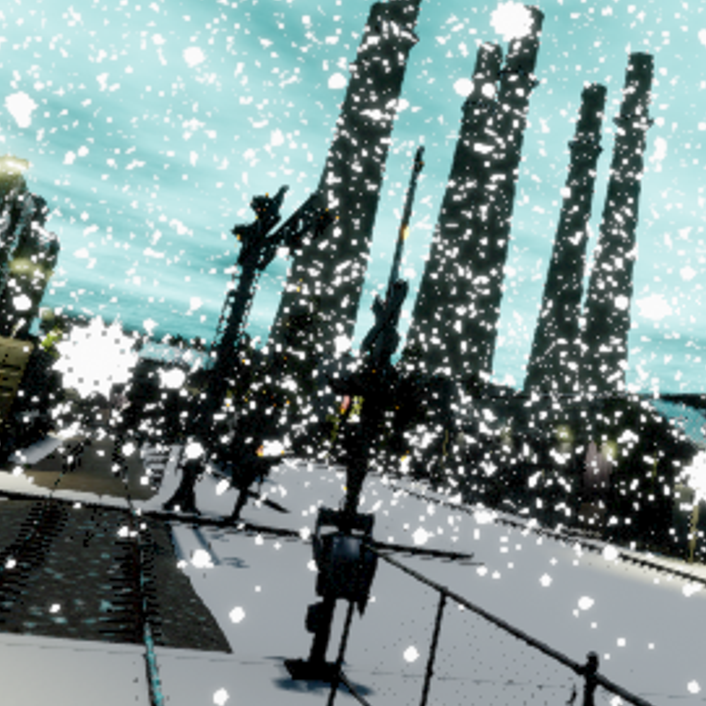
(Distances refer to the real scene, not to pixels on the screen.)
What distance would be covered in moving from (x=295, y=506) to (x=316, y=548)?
25.0 m

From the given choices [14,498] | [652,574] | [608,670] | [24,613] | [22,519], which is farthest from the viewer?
[652,574]

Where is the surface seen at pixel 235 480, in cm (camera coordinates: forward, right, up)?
(2848, -315, -351)

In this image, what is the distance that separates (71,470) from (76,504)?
1062 cm

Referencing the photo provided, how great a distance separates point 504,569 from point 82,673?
20.7 meters

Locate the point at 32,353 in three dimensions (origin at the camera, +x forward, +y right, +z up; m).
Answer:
(33.63, -10.89, 0.55)

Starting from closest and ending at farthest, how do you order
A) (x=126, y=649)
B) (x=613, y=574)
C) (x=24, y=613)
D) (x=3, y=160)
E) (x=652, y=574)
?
(x=126, y=649)
(x=24, y=613)
(x=3, y=160)
(x=613, y=574)
(x=652, y=574)

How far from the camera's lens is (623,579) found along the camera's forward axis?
32.4 meters

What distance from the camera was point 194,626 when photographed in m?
14.7

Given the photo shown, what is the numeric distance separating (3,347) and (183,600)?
1897 cm

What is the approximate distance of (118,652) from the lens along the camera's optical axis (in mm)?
11887

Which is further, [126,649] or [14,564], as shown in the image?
[14,564]

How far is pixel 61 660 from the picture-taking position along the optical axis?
1128 centimetres

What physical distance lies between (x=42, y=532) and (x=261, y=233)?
338 inches

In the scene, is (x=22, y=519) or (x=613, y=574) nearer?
(x=22, y=519)

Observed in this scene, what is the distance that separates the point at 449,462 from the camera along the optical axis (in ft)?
243

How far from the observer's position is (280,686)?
11.4m

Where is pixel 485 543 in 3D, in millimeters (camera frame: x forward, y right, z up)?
(37895, 6150, -7727)

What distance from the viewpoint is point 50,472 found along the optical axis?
33.0 metres

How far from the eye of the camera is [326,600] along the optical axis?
12.2 metres

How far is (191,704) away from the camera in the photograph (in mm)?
10295

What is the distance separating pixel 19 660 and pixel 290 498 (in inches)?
1165

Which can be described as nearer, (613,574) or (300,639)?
(300,639)
